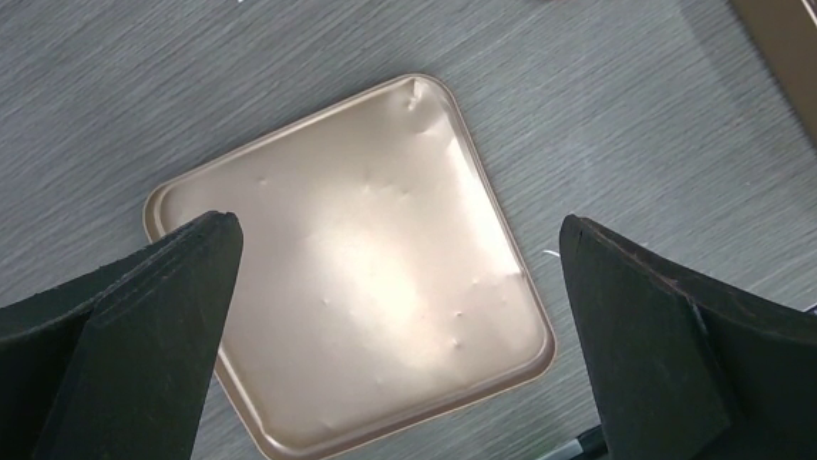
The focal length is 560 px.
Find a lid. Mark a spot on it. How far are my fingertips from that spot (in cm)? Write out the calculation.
Where the fingertips would meet: at (398, 225), depth: about 14.9 cm
Lid: at (340, 170), depth: about 30.8 cm
Ahead = object depth - fingertip depth = 30.8 - 14.9 = 15.9 cm
Right of the fingertips: about -3.5 cm
Down from the fingertips: about -1.1 cm
Total distance = sqrt(ahead^2 + right^2 + down^2) = sqrt(15.9^2 + (-3.5)^2 + (-1.1)^2) = 16.3 cm
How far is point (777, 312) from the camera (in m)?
0.082
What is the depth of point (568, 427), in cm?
32.9
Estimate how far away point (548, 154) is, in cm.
30.5
